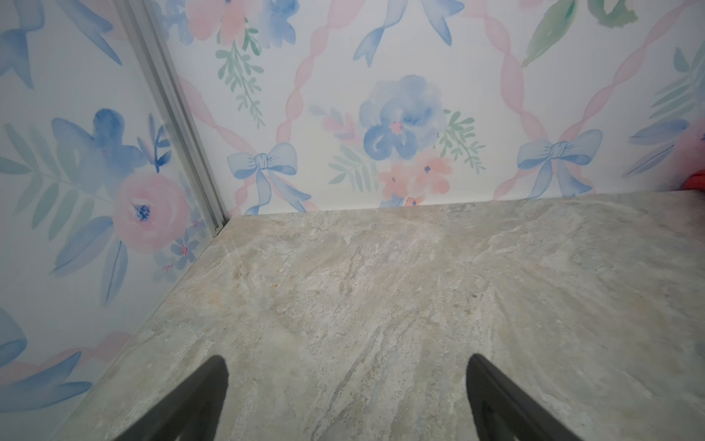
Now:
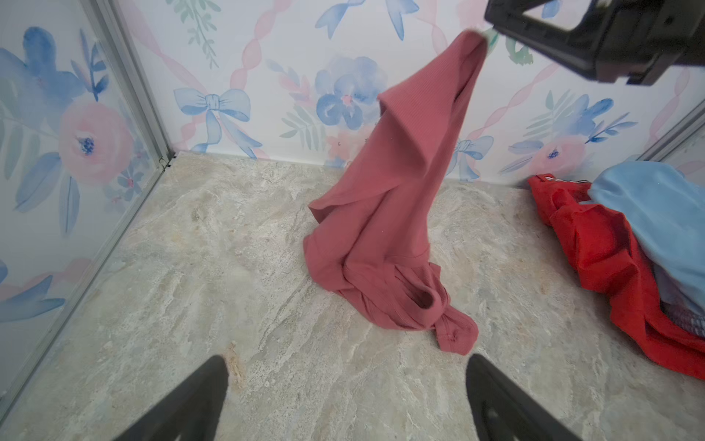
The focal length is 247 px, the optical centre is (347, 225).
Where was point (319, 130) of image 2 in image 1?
[370, 168]
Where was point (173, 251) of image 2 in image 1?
[207, 315]
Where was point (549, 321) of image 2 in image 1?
out of view
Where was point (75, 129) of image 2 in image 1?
[132, 196]
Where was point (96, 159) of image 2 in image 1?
[150, 225]
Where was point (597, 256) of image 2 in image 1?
out of view
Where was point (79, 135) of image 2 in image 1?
[136, 202]
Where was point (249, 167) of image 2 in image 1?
[298, 219]
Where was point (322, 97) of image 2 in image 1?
[369, 131]
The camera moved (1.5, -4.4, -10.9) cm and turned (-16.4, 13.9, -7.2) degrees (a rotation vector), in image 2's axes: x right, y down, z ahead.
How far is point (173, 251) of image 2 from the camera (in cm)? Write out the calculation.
Same point in image 1: (207, 315)
Lens distortion: small
With the camera's turn undone = (207, 315) rotated by (16.4, -13.9, 7.2) degrees = (117, 226)
Shift in x = 117 - 173 = -56 px
Pixels from centre = 117 - 347 = -230 px
Depth = (focal length · move right - pixels from centre · move ahead) / shift = (247 · 1.5 - (-230) · (-10.9)) / (-56) = (370.5 - 2507) / (-56) = -2136.5 / (-56) = 38.2 cm
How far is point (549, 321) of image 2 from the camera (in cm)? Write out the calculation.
Same point in image 1: out of view, so can't triangulate
Depth by eye ≈ 41.9 cm
